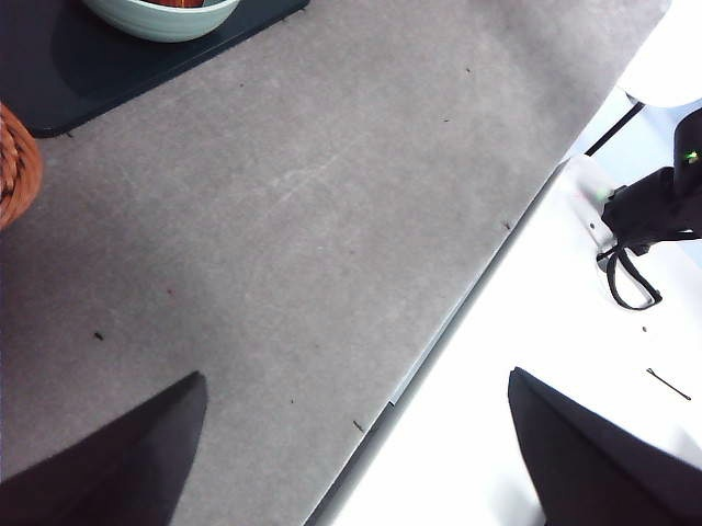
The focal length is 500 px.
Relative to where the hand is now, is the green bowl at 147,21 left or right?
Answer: Confirmed: left.
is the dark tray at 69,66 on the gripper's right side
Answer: no
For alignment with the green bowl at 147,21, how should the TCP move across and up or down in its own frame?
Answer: The gripper should go 12.5cm left and 10.2cm up.
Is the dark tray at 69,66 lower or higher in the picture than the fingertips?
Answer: In the picture, the dark tray at 69,66 appears higher than the fingertips.
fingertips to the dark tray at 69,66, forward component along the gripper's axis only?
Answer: 22.4cm forward.
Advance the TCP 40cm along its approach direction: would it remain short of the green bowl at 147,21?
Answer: no
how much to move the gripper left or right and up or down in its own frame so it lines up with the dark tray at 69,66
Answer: It's 17.8cm left and 7.7cm up.
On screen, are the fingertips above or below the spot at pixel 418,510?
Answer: In the camera image, the fingertips are above the spot at pixel 418,510.
